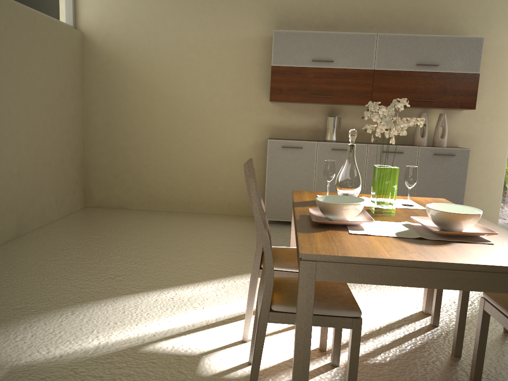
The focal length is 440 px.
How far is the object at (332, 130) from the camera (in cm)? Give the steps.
Opposite edges: (334, 116), (332, 141)
Real size: about 29.8 cm
Apparent size = sqrt((334 - 332)^2 + (141 - 116)^2) = 25 px
Distance = focal length * real size / apparent size = 440 * 29.8 / 25 = 524.5 cm
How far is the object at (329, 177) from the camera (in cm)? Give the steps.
Opposite edges: (330, 159), (327, 194)
Real size: about 21.3 cm
Apparent size = sqrt((330 - 327)^2 + (194 - 159)^2) = 35 px
Distance = focal length * real size / apparent size = 440 * 21.3 / 35 = 267.8 cm
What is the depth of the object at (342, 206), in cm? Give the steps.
Opposite edges: (317, 206), (363, 206)
Real size: about 22.3 cm
Apparent size = 363 - 317 = 46 px
Distance = focal length * real size / apparent size = 440 * 22.3 / 46 = 213.3 cm
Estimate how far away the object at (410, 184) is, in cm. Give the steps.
Opposite edges: (411, 165), (409, 206)
Real size: about 23.7 cm
Apparent size = sqrt((411 - 409)^2 + (206 - 165)^2) = 41 px
Distance = focal length * real size / apparent size = 440 * 23.7 / 41 = 254.3 cm
